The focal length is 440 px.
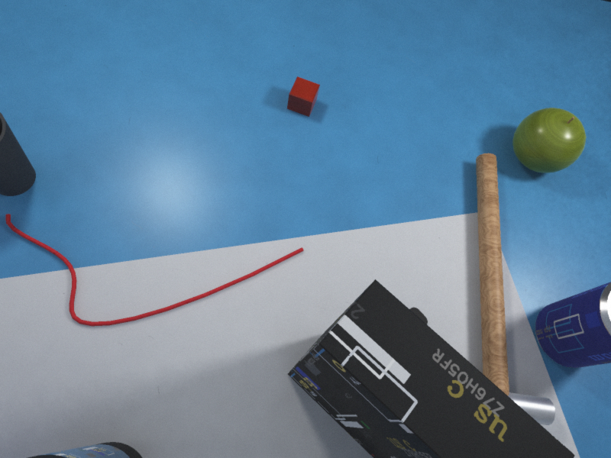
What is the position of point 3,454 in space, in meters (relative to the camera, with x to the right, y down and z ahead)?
(-0.273, 0.204, 0.401)

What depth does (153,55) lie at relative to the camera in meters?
0.60

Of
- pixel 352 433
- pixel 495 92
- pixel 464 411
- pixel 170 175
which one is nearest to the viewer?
pixel 464 411

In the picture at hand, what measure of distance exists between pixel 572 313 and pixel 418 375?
0.28 meters

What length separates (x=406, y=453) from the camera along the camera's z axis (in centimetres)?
30.7

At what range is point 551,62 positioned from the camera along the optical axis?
687 mm

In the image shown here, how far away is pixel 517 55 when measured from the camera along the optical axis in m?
0.68

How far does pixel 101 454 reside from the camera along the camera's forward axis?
330 mm

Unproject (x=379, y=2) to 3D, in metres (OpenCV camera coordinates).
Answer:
(0.114, -0.352, 0.690)

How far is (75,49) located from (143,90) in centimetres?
11.0

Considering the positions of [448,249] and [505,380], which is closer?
[505,380]

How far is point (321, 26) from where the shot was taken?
656mm

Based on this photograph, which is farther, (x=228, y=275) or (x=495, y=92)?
(x=495, y=92)

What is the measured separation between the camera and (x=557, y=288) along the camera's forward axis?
0.54 metres

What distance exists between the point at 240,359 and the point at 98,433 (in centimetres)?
14.5

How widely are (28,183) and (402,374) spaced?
45.4cm

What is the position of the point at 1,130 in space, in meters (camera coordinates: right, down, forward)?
(-0.316, -0.103, 0.461)

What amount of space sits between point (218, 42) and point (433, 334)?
0.51 metres

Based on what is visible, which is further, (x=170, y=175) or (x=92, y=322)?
(x=170, y=175)

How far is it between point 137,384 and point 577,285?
0.52 metres

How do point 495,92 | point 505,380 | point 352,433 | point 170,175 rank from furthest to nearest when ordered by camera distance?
point 495,92
point 170,175
point 505,380
point 352,433

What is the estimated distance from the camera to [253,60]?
0.61 metres

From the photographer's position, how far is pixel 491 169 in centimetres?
56.1
